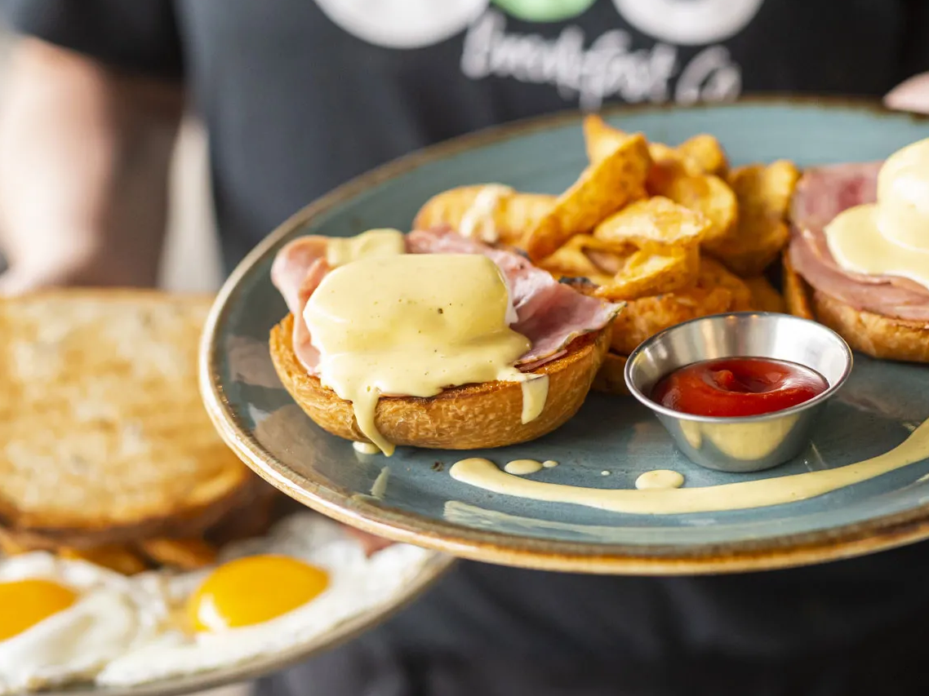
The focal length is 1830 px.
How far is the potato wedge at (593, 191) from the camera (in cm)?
58.3
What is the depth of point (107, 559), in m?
0.660
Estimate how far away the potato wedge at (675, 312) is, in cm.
55.1
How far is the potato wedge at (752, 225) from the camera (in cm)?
58.9
